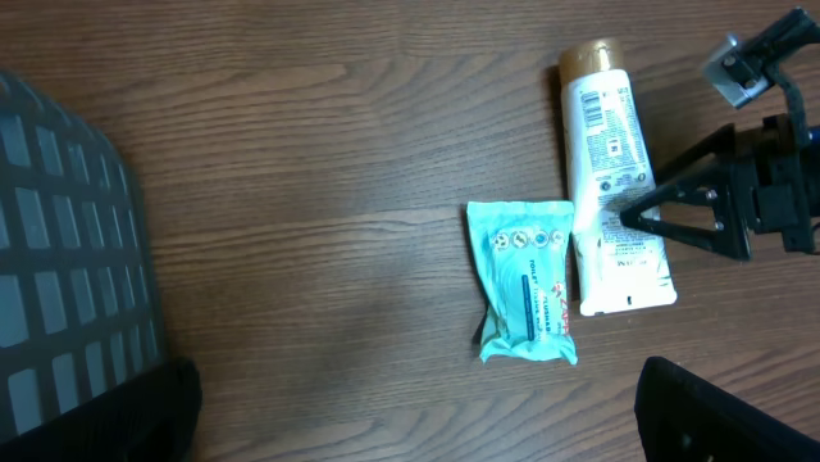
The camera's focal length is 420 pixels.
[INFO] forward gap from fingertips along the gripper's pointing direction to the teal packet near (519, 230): 22 cm
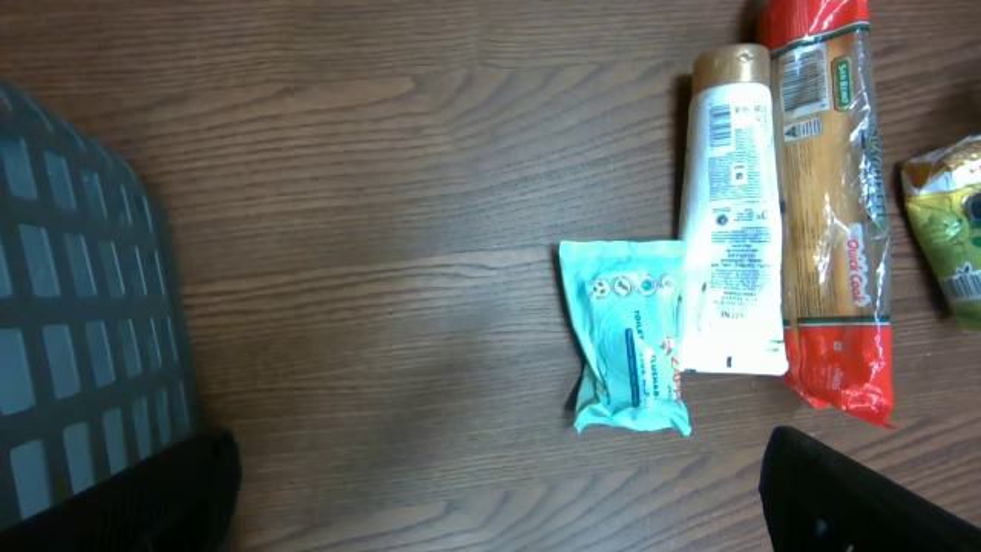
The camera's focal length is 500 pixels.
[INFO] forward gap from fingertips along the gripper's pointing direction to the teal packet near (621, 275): 22 cm
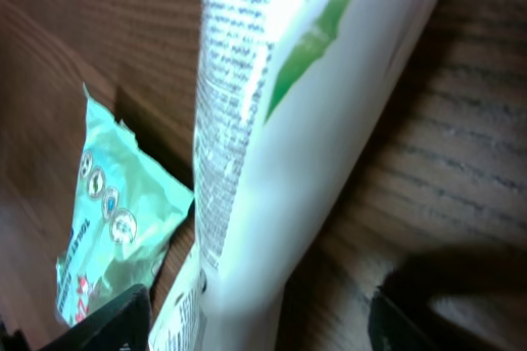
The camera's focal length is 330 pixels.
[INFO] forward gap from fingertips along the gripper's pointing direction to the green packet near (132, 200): 5 cm
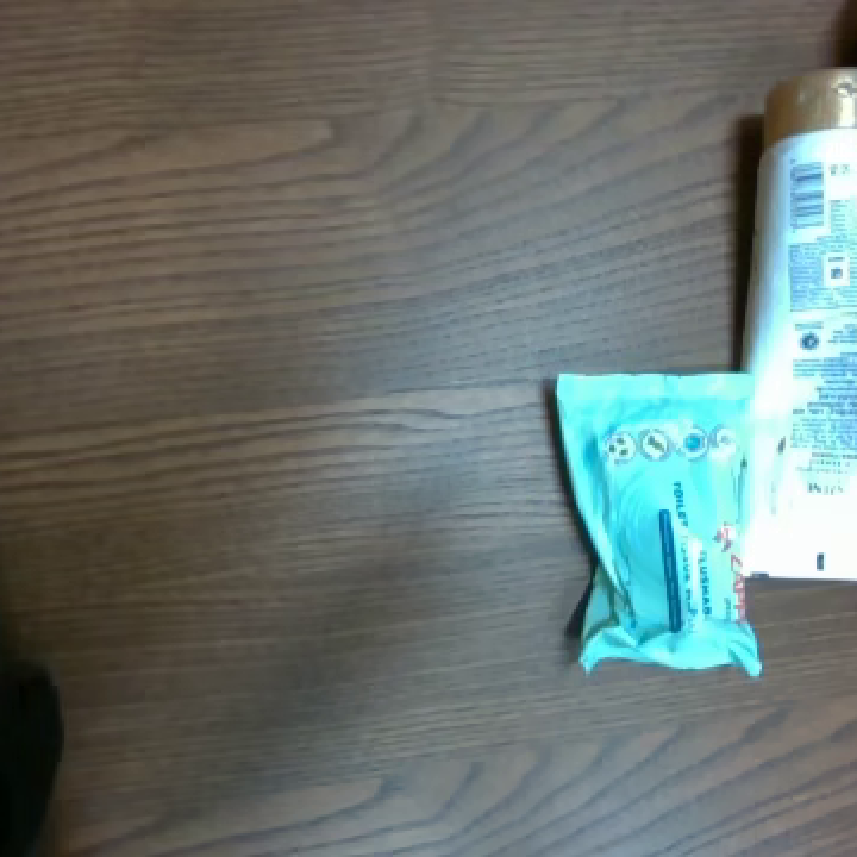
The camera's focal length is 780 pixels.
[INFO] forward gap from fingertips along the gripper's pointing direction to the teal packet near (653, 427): 22 cm
